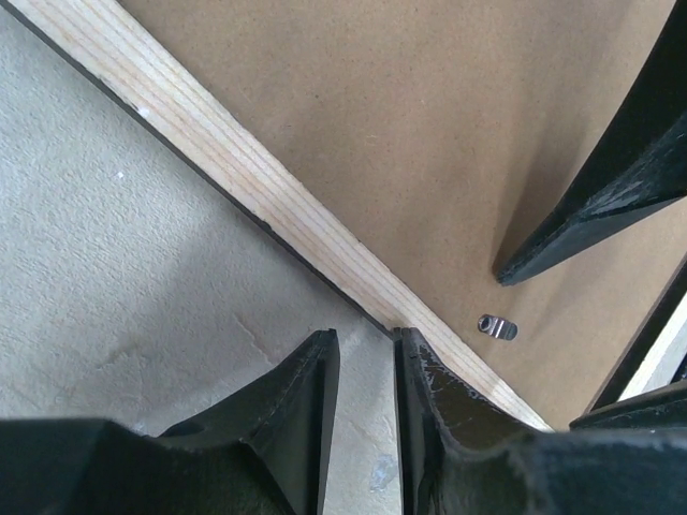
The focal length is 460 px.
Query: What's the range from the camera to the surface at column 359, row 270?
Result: Around 14 centimeters.
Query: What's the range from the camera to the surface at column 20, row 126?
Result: Around 11 centimeters.
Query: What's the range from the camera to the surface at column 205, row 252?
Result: Around 14 centimeters.
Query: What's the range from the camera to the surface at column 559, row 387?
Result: Around 21 centimeters.
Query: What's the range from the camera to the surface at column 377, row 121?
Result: Around 14 centimeters.
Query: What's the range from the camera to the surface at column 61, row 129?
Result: Around 12 centimeters.
